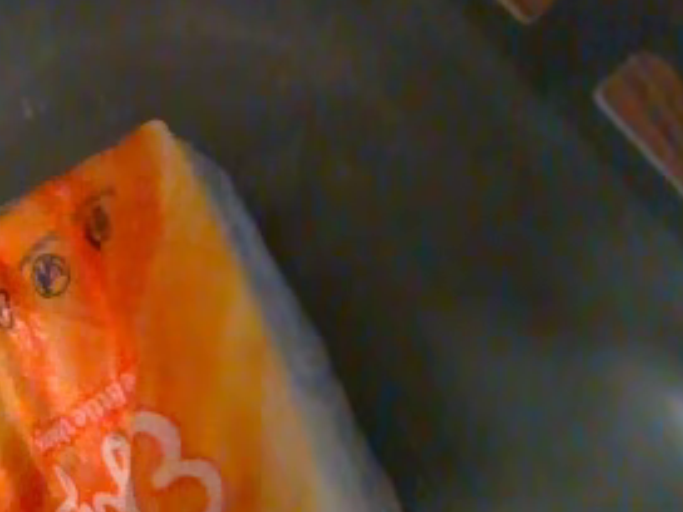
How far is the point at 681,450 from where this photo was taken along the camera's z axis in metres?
0.105

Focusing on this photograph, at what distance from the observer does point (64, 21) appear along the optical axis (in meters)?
0.107

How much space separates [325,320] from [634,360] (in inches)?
1.54

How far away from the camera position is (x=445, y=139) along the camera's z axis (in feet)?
0.354

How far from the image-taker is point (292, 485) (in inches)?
3.03

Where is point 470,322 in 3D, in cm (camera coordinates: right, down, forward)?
(1.6, 0.9, 10.7)

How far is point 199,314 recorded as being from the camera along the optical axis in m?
0.078

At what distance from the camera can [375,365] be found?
0.349 feet

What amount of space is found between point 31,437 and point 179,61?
5.4cm

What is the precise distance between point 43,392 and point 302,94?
0.053 meters

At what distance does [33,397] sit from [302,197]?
45 millimetres

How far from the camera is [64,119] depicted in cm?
10.7

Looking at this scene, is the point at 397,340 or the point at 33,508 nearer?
the point at 33,508

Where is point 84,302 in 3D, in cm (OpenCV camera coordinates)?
(-2.5, 0.5, 7.8)

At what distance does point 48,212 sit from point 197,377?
2.2cm

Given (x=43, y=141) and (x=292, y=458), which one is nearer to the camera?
(x=292, y=458)

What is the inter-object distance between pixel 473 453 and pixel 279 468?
0.119 feet

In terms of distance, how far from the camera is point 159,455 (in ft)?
0.251

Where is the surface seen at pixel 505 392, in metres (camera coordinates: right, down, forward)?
(0.021, 0.018, 0.105)

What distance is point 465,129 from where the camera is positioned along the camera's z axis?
107 millimetres
